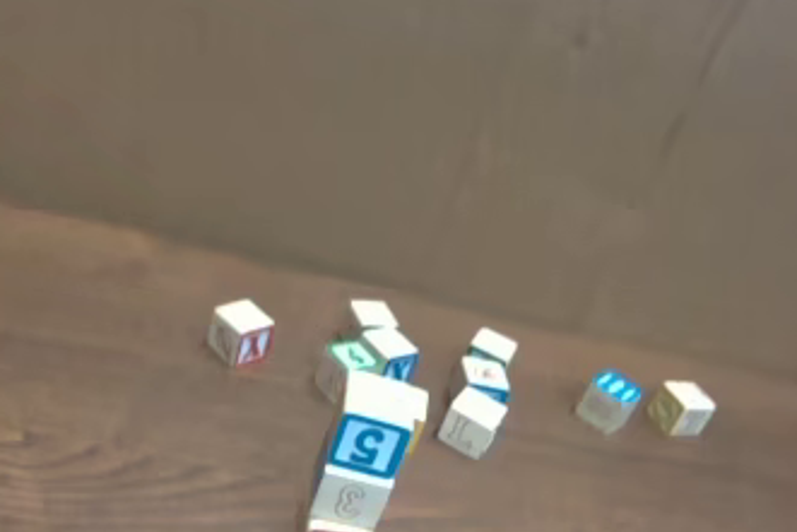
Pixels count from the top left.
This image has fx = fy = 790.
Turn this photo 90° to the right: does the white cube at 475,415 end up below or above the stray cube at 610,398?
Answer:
above
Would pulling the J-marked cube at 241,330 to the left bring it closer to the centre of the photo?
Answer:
no
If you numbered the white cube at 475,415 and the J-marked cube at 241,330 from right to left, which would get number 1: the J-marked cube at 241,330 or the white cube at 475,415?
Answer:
the white cube
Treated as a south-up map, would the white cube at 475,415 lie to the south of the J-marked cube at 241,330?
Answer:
no
